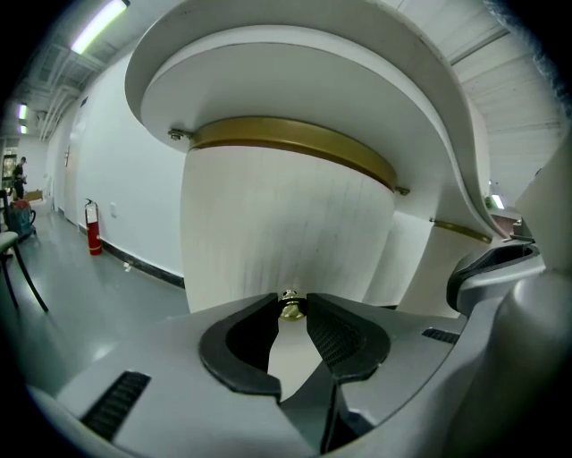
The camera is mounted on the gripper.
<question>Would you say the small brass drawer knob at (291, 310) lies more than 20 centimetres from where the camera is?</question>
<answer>No.</answer>
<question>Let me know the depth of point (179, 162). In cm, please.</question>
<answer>55.2 centimetres.</answer>
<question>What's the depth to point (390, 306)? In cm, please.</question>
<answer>79.9 centimetres.</answer>
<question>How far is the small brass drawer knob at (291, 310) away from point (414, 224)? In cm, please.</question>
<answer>93.4 centimetres.</answer>
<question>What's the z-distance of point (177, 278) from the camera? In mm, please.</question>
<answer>685 millimetres.</answer>
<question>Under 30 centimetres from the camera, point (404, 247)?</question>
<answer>No.</answer>
